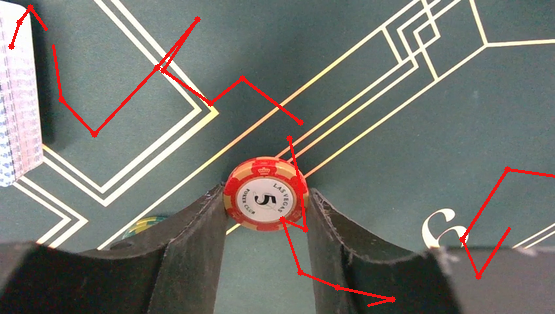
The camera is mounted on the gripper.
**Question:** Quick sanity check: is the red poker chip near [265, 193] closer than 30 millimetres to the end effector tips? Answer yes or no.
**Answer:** Yes.

